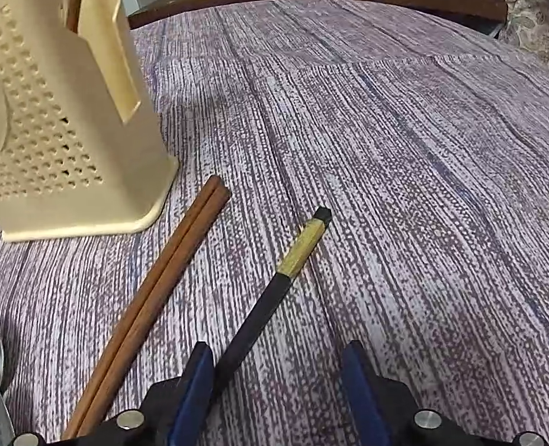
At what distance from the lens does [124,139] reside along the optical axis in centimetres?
15.7

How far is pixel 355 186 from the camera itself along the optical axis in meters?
0.181

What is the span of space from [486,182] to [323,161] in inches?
3.53

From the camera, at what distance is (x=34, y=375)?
0.132m

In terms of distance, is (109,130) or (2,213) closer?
(109,130)

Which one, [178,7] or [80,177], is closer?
[80,177]

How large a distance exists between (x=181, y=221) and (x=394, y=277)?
0.103m

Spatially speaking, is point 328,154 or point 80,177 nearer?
point 80,177

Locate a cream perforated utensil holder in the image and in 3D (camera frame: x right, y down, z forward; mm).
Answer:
(34, 119), at (-105, -48, 131)

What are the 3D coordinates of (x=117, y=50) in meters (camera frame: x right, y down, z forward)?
(-0.074, -0.083, 0.148)

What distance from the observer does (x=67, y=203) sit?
173 millimetres

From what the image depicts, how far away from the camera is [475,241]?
145 millimetres

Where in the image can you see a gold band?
(302, 249)

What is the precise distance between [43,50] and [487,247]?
7.84 inches

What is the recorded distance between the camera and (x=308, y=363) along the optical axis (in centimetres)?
12.3

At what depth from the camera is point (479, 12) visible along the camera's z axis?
1.596 ft

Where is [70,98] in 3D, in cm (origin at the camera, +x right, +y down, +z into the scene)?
(-8.1, -5.2, 12.4)

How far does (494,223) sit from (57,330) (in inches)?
8.42

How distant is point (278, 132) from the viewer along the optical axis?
0.222 m
